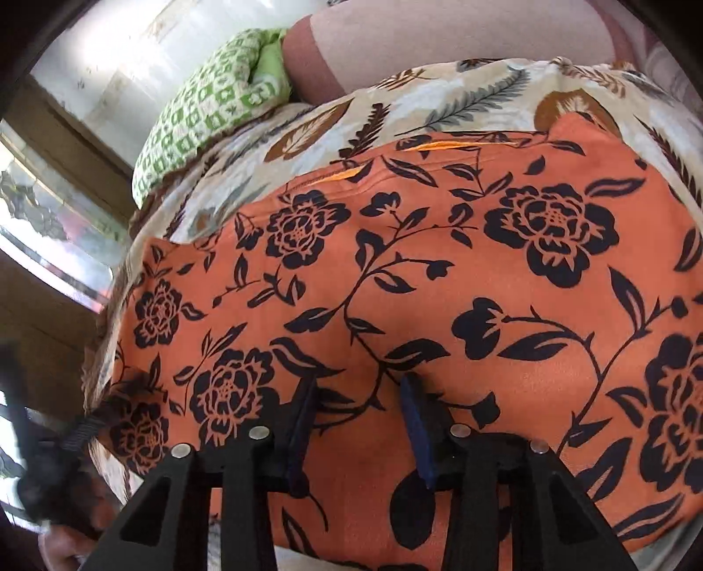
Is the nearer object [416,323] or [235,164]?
[416,323]

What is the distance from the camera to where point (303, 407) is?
0.089 m

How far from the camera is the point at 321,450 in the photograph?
0.347 ft

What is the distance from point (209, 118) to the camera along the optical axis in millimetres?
366

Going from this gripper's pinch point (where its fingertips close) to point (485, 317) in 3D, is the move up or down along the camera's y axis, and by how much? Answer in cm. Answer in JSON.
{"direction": "up", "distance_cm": 3.3}

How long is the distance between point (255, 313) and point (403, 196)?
12.3 cm

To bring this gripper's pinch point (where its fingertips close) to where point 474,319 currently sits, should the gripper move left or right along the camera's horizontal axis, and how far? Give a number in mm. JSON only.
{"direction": "right", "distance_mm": 49}

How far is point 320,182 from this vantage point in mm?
207

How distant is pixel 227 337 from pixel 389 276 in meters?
0.115

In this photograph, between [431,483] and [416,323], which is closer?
[431,483]

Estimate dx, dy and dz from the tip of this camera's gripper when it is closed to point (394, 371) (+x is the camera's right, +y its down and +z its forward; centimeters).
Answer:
(1.5, -0.9, -1.5)

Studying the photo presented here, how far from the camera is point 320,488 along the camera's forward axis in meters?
0.096

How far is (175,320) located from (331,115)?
0.351 meters

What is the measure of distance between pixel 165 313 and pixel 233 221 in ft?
0.371

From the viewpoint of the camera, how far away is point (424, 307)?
0.122 metres

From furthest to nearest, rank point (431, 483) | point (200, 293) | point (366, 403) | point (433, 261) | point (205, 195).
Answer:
1. point (205, 195)
2. point (200, 293)
3. point (433, 261)
4. point (366, 403)
5. point (431, 483)

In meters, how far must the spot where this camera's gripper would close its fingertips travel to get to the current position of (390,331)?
0.031

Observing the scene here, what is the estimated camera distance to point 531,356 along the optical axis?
8.8 centimetres

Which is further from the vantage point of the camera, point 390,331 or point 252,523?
point 390,331

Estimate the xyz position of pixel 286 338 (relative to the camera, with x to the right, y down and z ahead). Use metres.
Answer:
(-0.039, 0.017, 0.148)

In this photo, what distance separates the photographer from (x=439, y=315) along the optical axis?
117mm

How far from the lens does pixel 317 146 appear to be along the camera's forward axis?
0.963 feet

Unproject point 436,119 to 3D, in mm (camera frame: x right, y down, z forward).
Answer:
(84, -201, 225)

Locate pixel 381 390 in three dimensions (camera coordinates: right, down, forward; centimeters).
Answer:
(1.1, 3.5, 11.2)

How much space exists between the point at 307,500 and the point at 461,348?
0.306 ft

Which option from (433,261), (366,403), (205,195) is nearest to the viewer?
(366,403)

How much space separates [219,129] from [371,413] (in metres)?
0.551
